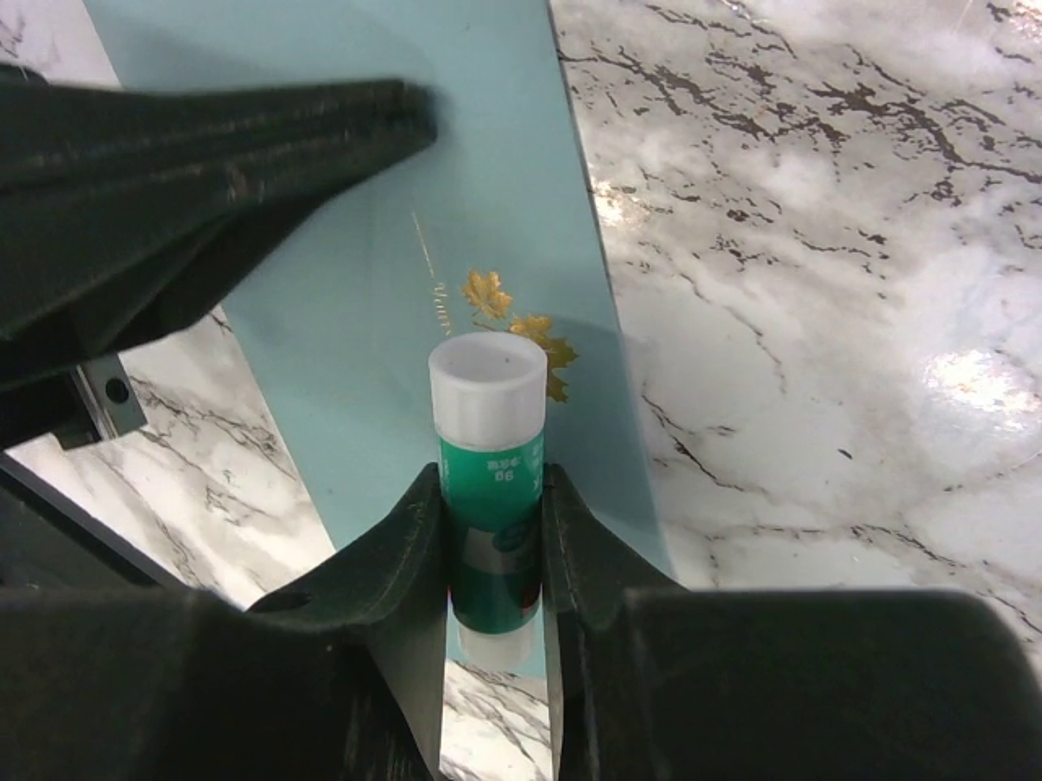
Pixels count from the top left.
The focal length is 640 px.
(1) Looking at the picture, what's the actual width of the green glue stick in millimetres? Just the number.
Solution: 17
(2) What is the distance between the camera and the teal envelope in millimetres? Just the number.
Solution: 131
